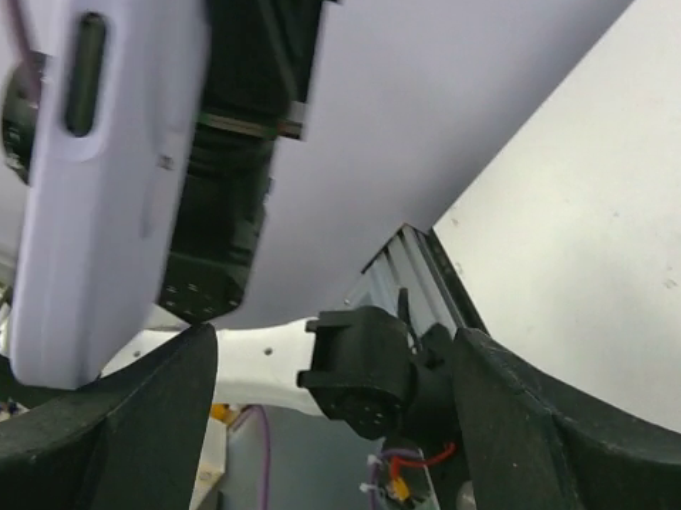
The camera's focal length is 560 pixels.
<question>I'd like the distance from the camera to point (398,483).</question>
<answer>18.9 in</answer>
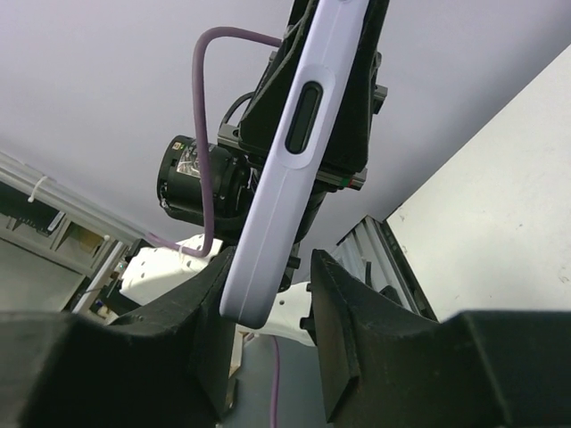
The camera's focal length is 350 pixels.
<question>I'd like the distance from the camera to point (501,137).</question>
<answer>20.1 in</answer>
